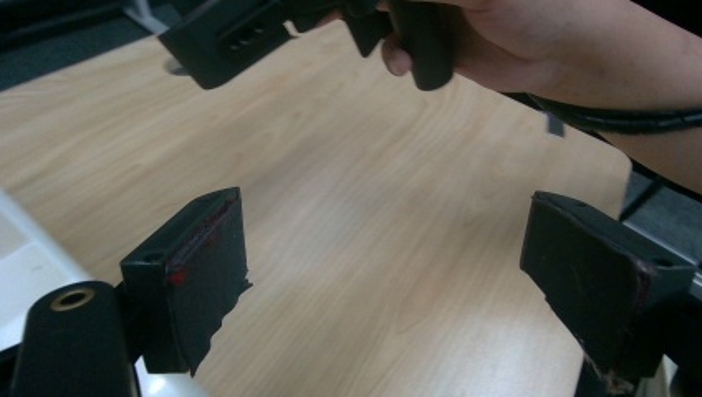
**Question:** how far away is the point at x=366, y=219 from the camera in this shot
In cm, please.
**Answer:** 33.4

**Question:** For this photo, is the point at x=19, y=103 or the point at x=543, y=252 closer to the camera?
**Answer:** point at x=543, y=252

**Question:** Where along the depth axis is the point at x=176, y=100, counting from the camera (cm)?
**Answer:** 40.8

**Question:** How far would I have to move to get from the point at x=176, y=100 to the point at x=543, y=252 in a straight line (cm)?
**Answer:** 42.3

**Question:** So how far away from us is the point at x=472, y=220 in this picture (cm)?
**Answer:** 34.9

